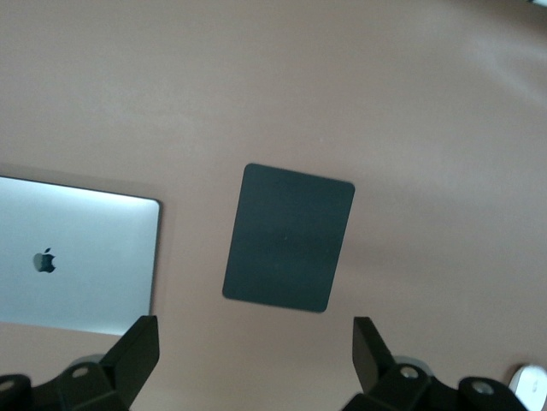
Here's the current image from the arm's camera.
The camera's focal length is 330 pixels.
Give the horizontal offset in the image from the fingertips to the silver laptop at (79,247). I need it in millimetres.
Should be 271 millimetres left.
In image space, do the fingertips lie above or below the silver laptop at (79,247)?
The fingertips appear below the silver laptop at (79,247) in the camera image.
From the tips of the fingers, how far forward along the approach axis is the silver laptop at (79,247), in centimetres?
That'd be 30.2 centimetres.
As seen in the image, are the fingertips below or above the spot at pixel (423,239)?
In the image, the fingertips are below the spot at pixel (423,239).
